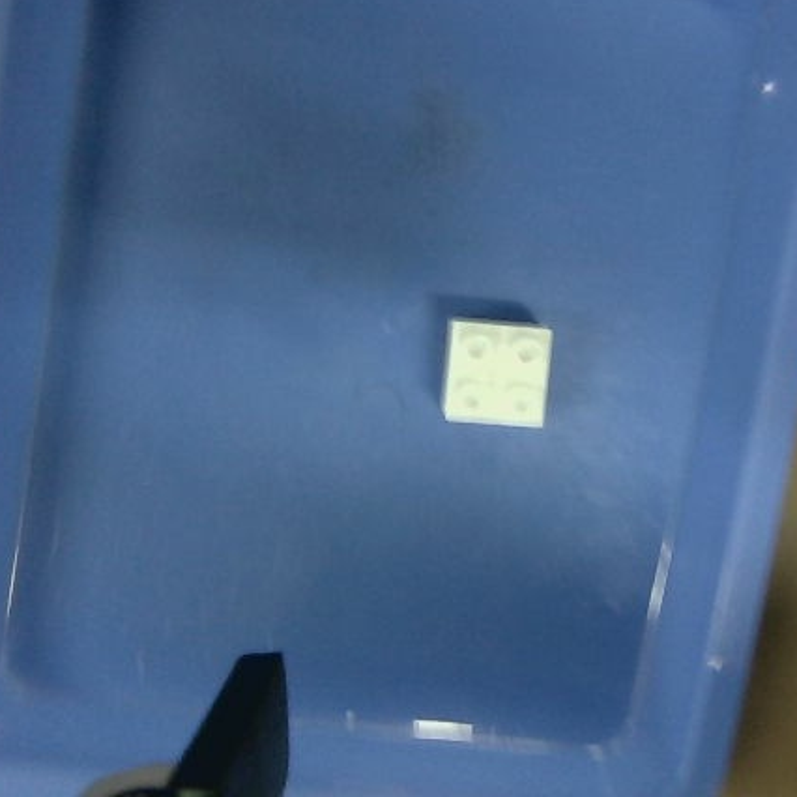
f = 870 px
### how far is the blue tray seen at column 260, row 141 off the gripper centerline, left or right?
87 millimetres left

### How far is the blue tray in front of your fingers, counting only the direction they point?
Around 134 millimetres

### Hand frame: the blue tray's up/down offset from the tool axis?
111 millimetres up

